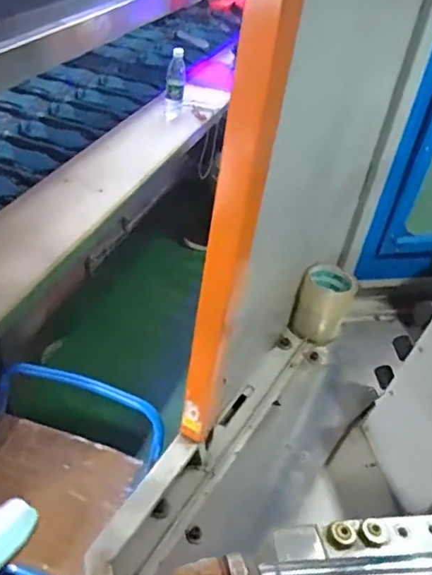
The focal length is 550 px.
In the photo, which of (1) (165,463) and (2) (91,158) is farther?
(2) (91,158)

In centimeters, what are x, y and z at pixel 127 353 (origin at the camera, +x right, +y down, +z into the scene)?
(-33.9, 24.0, 203.2)

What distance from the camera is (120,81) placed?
2141 millimetres

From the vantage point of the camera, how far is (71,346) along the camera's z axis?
2003 millimetres

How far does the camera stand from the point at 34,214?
131.2cm

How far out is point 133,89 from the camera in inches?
83.55

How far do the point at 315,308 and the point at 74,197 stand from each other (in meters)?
0.72

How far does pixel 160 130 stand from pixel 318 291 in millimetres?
996

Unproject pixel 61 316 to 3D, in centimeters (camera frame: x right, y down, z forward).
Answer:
(-59.3, 10.5, 203.4)

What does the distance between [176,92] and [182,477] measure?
130.1cm

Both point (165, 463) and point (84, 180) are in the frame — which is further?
point (84, 180)

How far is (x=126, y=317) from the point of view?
2087mm

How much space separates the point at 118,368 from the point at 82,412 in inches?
15.08

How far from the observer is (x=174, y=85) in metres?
1.70

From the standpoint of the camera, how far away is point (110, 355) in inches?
79.81

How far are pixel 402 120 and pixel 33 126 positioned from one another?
130.7 centimetres

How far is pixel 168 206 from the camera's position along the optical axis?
2.13 metres

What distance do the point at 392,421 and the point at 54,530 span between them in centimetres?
62.0

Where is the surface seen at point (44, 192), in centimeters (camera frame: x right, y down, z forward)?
(-45.9, -25.5, 138.5)

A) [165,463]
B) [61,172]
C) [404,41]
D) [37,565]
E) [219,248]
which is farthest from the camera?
[61,172]

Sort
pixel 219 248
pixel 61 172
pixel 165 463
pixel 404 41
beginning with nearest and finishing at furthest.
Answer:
pixel 219 248 → pixel 165 463 → pixel 404 41 → pixel 61 172

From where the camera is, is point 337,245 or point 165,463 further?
point 337,245

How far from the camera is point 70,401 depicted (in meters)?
1.62
